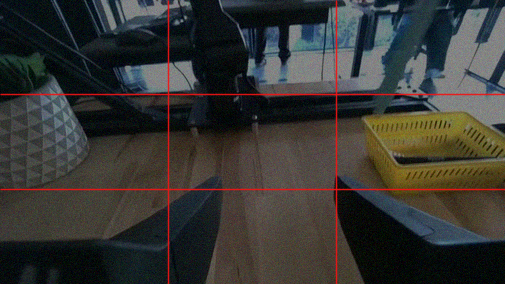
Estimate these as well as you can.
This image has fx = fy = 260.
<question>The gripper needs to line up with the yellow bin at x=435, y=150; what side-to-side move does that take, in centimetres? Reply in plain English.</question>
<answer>I'd say 25.4 centimeters right.</answer>
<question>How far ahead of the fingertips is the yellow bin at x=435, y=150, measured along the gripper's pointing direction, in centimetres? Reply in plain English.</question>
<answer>Looks like 25.3 centimeters.</answer>
